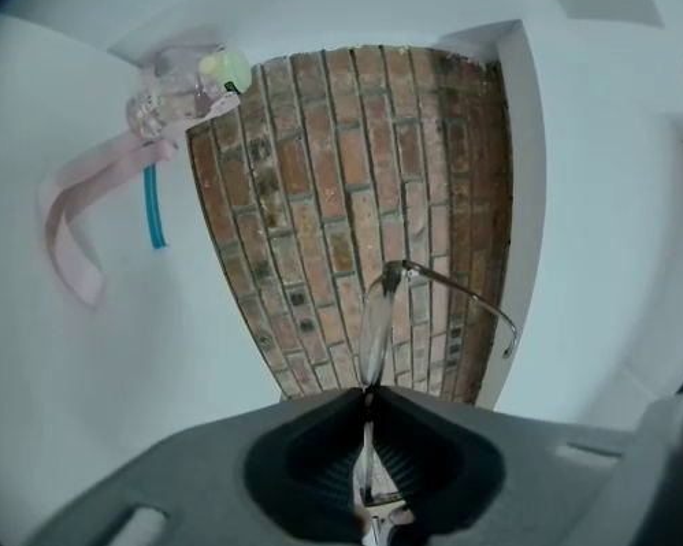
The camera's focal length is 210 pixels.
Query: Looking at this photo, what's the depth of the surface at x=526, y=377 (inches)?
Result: 17.4
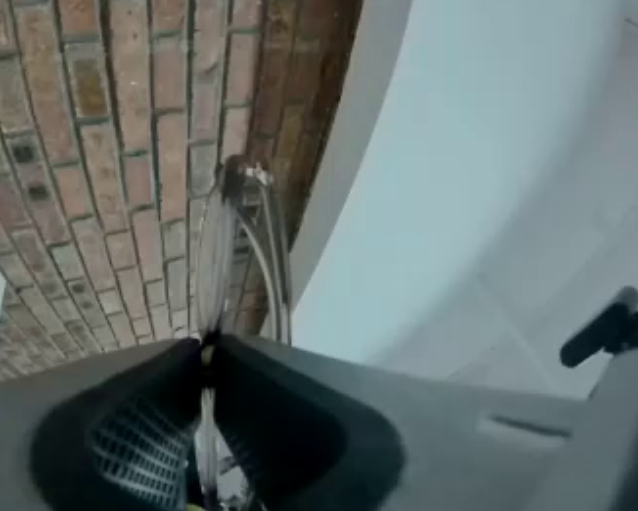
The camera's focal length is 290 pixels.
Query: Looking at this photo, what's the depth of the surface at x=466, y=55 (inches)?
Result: 16.6
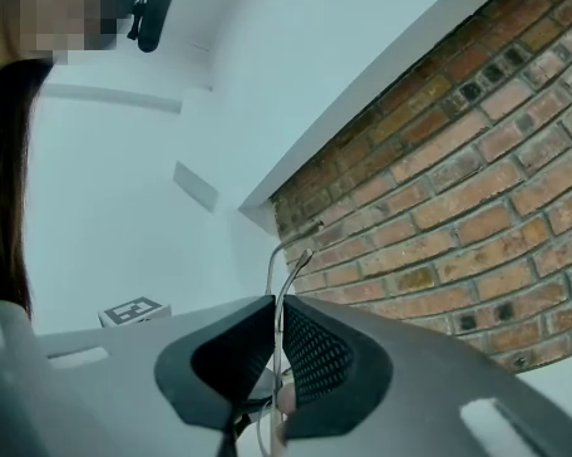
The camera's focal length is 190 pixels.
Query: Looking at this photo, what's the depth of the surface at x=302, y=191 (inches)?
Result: 25.5
